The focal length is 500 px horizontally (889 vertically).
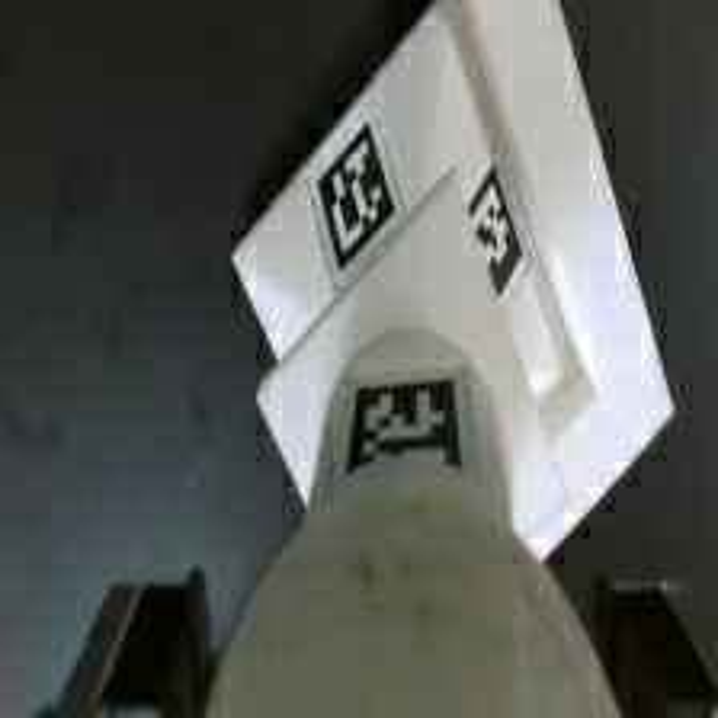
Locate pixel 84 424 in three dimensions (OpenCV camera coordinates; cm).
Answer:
(-10.3, 1.5, 18.7)

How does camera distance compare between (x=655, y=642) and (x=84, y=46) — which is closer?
(x=655, y=642)

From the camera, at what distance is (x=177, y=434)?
0.19 m

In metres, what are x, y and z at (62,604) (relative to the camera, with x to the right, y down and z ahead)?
(-0.119, 0.056, 0.200)

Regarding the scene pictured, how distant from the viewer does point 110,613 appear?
0.291ft

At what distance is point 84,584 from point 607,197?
20.2 cm

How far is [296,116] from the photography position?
17.0 centimetres

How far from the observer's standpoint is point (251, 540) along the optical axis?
0.650ft

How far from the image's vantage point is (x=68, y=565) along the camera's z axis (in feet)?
0.65

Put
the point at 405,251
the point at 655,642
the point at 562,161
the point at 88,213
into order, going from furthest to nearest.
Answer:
the point at 88,213 → the point at 562,161 → the point at 405,251 → the point at 655,642

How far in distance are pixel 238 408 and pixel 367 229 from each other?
0.218 feet

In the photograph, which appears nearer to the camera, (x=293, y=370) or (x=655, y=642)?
(x=655, y=642)

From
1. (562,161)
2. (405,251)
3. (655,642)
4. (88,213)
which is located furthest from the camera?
(88,213)

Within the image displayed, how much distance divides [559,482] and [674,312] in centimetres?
9.5

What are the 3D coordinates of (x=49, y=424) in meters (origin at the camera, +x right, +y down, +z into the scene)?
(-0.115, 0.015, 0.186)

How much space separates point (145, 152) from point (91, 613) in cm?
10.7

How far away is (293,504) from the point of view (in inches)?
7.73

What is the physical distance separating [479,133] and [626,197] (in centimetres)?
6.1

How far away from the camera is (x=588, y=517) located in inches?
7.95

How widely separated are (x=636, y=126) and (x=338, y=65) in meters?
0.10

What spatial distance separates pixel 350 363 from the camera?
0.389 ft

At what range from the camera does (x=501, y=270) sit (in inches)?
6.43

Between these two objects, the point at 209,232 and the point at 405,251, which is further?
the point at 209,232
